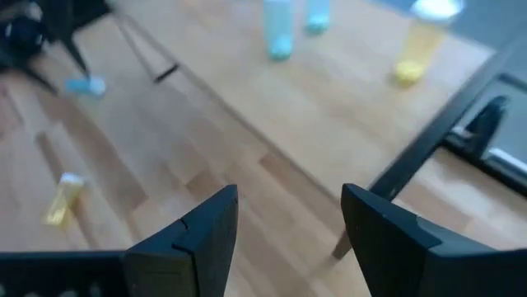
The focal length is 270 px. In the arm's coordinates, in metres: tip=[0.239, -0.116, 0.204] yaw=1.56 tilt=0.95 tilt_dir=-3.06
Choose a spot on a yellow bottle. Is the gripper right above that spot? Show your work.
Yellow bottle: at (441, 16)
Going straight down, the gripper lands at: (302, 274)
Error right in the picture: about 0.109 m
Error up in the picture: about 0.135 m
Picture right, in the arm's axes = (cos(yaw), sin(yaw)) = (cos(1.56), sin(1.56)) = (0.011, 1.000)
Picture up, in the arm's axes = (-sin(yaw), cos(yaw)) = (-1.000, 0.011)
Move = error right * picture right + error up * picture up = 0.109 * (0.011, 1.000) + 0.135 * (-1.000, 0.011) = (-0.134, 0.110) m
Target = tip + move = (0.239, -0.116) + (-0.134, 0.110) = (0.105, -0.006) m
Length of the move = sqrt((-0.134)^2 + 0.110^2) = 0.173 m
Lined up (within 0.02 m)? 0.173 >= 0.02, so no
